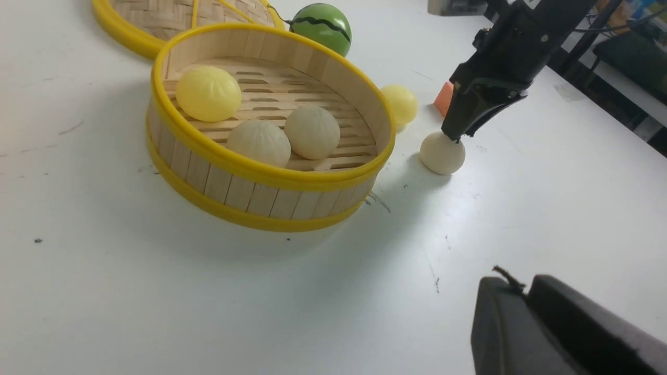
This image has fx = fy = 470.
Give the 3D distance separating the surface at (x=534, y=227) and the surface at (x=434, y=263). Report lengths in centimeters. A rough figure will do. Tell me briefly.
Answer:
Around 16 cm, point to point.
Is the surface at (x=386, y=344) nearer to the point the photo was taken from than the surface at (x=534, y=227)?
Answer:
Yes.
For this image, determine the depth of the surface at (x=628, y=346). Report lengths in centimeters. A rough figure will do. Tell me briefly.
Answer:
Looks like 9 cm.
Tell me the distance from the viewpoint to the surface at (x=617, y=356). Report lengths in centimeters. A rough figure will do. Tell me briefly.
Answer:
Around 9 cm.
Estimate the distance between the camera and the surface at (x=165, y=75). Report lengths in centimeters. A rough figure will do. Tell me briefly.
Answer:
Somewhere near 41 cm.
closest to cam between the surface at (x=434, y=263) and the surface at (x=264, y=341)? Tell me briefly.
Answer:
It looks like the surface at (x=264, y=341) is nearer.
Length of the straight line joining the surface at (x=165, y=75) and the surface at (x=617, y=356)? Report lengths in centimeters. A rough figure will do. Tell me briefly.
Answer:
Estimated: 40 cm.
